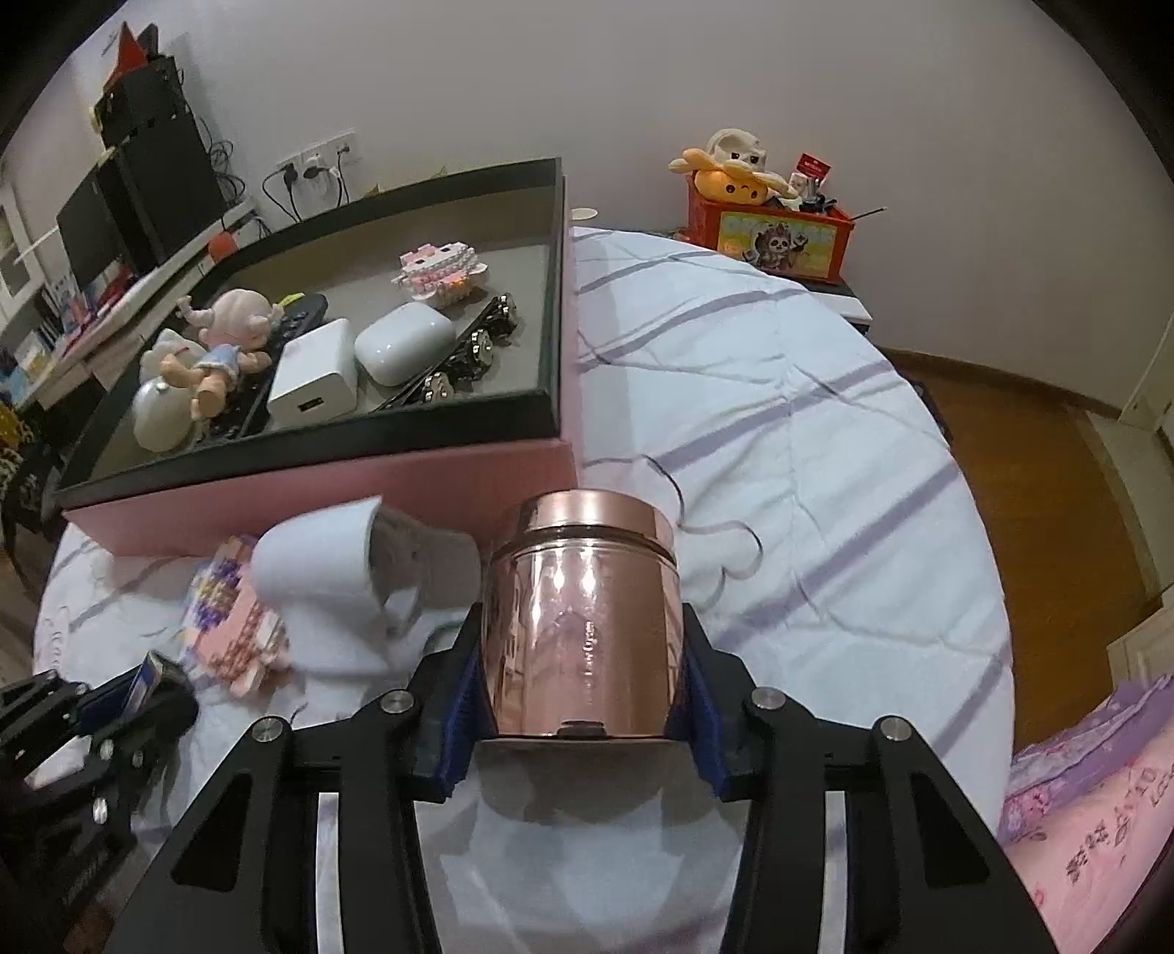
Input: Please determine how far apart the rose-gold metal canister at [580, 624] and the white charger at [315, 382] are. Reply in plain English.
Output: The rose-gold metal canister at [580, 624] and the white charger at [315, 382] are 15.6cm apart.
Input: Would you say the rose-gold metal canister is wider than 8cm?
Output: no
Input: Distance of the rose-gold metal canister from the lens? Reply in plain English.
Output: From the look of it, the rose-gold metal canister is 8.2cm from the camera.
